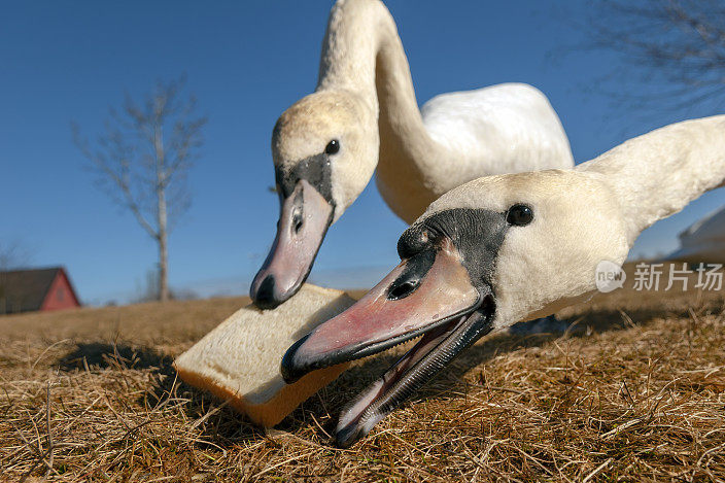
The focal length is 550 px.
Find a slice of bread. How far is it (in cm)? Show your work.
Position in the image: (261, 354)
Endpoints: (205, 389), (351, 299)
Size in pixels = sqrt((351 - 205)**2 + (389 - 299)**2) = 172 px
True size ~ 9.5 cm
Distance from the camera = focal length * true size / size in pixels = 550 * 9.5 / 172 = 30.4 cm
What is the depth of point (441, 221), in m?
0.254
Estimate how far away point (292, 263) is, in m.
0.353
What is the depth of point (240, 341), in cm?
31.2
